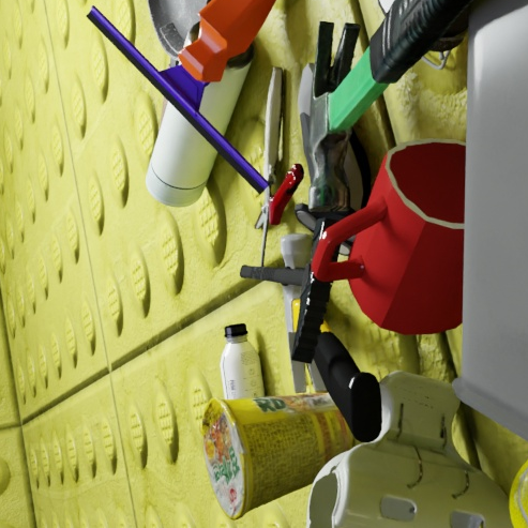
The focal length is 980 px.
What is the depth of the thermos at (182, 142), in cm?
100.2
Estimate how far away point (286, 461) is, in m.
0.782
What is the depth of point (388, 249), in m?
0.569
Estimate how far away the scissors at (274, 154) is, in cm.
88.2
